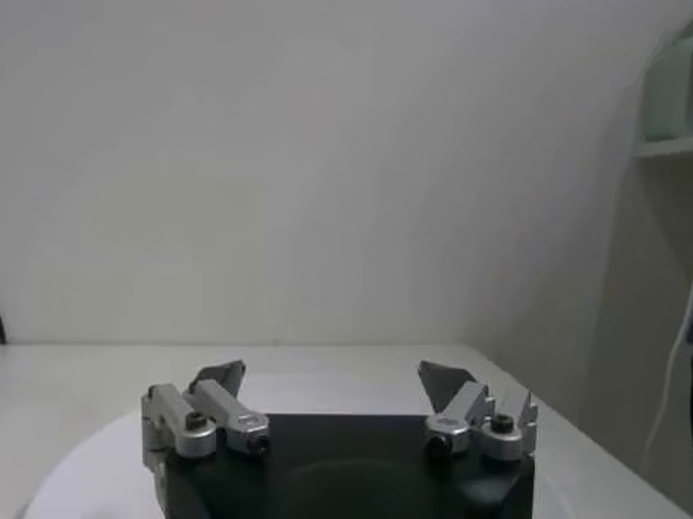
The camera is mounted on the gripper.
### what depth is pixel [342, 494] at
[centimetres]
I'd estimate 12.3cm.

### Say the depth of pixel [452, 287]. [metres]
Looks like 0.650m.

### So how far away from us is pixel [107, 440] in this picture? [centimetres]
31.5cm, roughly.

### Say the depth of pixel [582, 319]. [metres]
Roughly 0.689m.

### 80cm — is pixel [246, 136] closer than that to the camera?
Yes

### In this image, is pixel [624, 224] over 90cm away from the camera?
No

